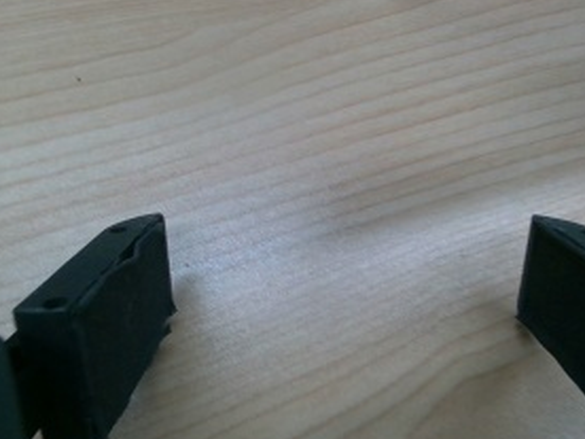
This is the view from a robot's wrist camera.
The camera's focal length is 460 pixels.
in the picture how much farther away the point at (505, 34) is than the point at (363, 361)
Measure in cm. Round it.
5

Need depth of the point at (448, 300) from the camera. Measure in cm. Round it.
11

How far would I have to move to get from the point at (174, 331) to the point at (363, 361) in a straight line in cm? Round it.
4

